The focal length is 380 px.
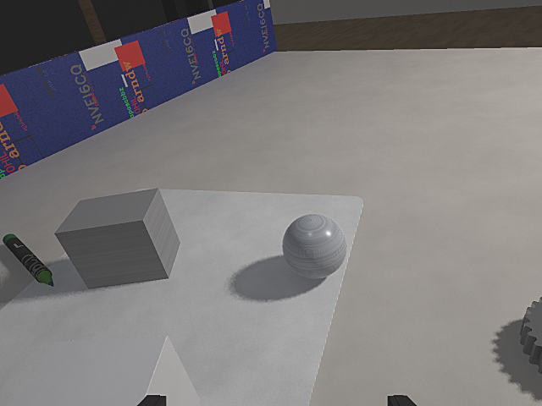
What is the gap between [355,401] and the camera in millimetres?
215

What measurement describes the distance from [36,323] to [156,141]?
1.185 feet

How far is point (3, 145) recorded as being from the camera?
59.6 cm

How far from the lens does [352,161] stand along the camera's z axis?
445 millimetres

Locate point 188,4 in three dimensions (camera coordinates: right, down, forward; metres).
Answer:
(-0.346, -0.832, 1.612)

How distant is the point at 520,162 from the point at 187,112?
53.4 cm

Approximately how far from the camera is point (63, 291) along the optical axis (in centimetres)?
34.0

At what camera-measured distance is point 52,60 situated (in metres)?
0.621

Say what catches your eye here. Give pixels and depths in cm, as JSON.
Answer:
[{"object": "ball", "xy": [314, 246], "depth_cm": 26.8}, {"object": "marker", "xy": [28, 260], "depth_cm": 36.8}, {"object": "block", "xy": [120, 238], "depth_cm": 30.5}]

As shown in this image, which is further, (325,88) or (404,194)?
(325,88)

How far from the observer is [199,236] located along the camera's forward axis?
37.2 cm

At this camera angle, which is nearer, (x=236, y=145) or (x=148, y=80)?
(x=236, y=145)

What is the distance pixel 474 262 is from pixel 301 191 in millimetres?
182

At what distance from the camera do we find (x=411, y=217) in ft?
1.117

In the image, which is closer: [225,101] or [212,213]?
[212,213]

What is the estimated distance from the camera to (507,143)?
41.6 cm

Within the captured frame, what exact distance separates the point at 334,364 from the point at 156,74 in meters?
0.694

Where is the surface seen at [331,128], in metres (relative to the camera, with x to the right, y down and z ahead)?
(0.084, -0.104, 0.535)
